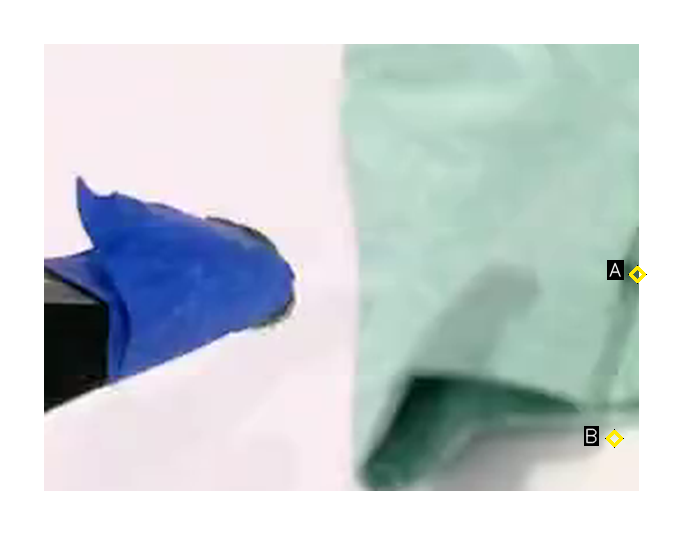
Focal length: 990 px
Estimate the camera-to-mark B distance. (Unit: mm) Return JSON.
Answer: {"estimate_mm": 155}
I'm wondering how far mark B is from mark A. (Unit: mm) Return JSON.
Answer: {"estimate_mm": 30}
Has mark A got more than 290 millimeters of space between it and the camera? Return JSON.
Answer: {"estimate": false}
